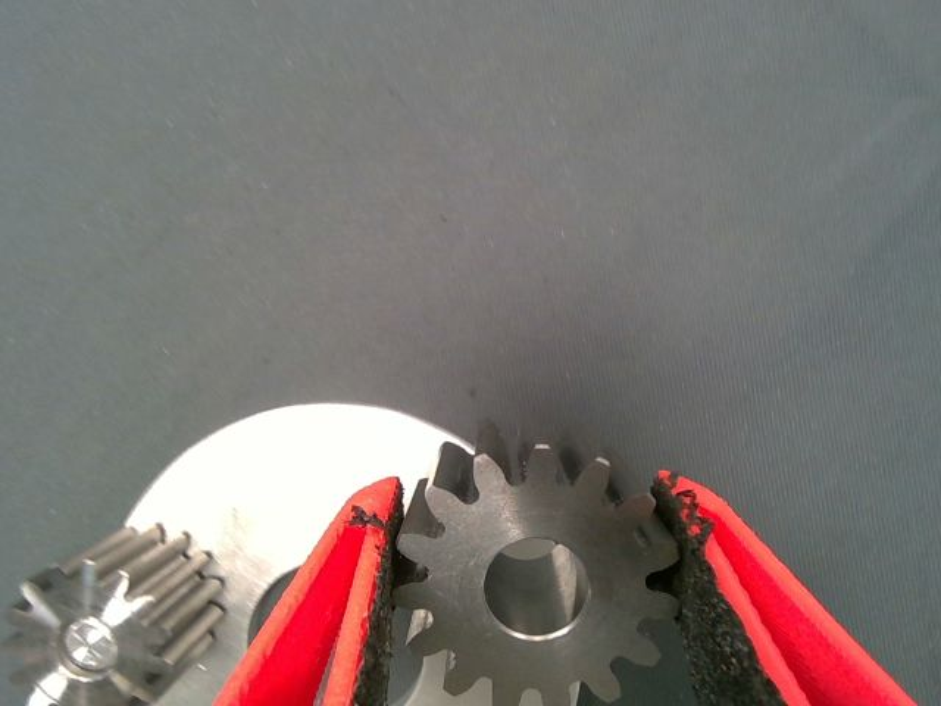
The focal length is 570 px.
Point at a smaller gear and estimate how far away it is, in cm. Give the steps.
Position in the image: (537, 578)
Opposite edges: (399, 539), (669, 617)
Size in pixels = sqrt((669 - 399)**2 + (617 - 539)**2) = 281 px
True size ~ 4.0 cm
Distance from the camera = focal length * true size / size in pixels = 570 * 4.0 / 281 = 8.1 cm
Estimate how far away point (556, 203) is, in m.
0.159
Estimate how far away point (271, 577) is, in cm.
15.8
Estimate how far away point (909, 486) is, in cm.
15.8
